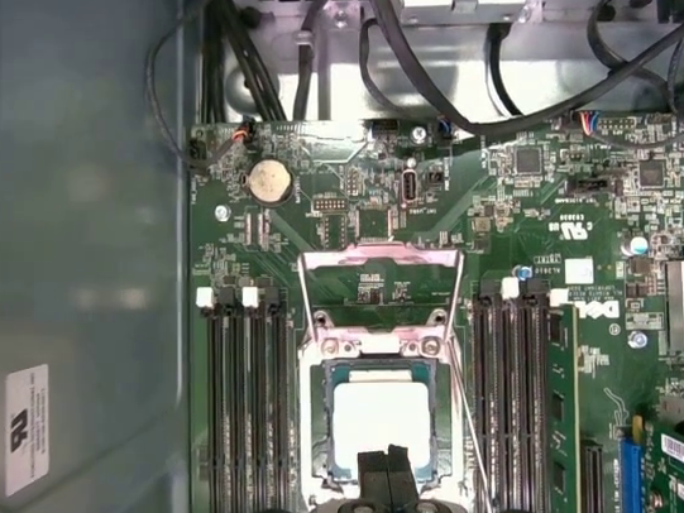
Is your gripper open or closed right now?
Closed, fingers together
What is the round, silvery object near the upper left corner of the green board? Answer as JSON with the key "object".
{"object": "coin battery"}
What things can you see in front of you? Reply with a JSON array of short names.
["green motherboard", "CPU", "CPU socket", "coin battery", "memory slots", "memory module", "black cables", "white label", "metal computer case", "black gripper fingers"]
Say the depth of pixel (159, 216). In m, please.
0.217 m
camera to the green motherboard at (334, 200) distance pls
In m, please.
0.240 m
Can you see whether the cpu at (383, 420) or pixel (71, 340) is farther from the camera?
The cpu at (383, 420)
